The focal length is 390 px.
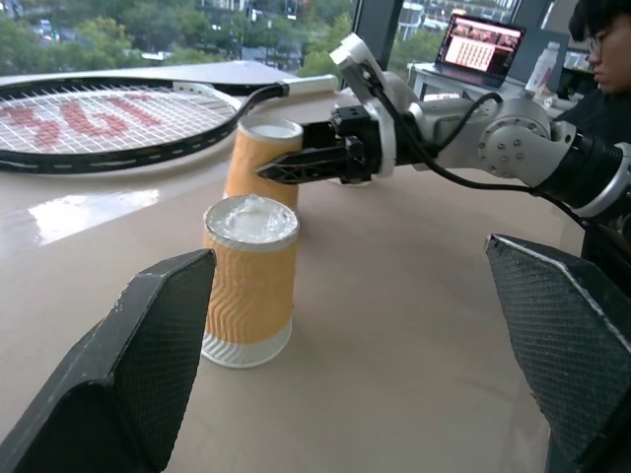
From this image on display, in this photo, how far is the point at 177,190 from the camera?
40.0cm

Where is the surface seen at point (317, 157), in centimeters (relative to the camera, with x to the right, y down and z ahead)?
(0.2, -6.5, 31.6)

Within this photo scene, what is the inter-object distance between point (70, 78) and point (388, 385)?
0.609 m

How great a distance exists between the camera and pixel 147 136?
46.0 centimetres

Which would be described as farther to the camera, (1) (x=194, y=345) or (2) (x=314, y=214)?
(2) (x=314, y=214)

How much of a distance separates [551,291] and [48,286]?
0.300 metres

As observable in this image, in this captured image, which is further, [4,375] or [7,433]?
[4,375]

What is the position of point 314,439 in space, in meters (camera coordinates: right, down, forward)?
(-0.001, 0.109, 0.208)

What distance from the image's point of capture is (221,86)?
0.646 meters

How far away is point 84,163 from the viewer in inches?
14.99

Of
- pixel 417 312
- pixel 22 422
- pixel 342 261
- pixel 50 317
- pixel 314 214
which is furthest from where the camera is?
pixel 314 214

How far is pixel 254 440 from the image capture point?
0.202 m

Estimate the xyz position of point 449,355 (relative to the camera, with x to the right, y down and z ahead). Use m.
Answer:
(0.095, 0.084, 0.275)

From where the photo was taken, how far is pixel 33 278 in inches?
10.59

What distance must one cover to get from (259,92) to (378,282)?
0.449 m

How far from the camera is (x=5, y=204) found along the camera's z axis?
335mm

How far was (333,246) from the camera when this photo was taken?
1.183 feet

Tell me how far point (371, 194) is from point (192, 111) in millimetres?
287

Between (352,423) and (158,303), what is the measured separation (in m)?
0.184

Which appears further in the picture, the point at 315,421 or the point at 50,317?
the point at 50,317

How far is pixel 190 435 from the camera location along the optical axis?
19.9cm

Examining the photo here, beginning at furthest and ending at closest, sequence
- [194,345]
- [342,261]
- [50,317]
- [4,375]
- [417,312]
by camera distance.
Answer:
[342,261], [417,312], [50,317], [4,375], [194,345]

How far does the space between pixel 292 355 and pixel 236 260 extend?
0.082m
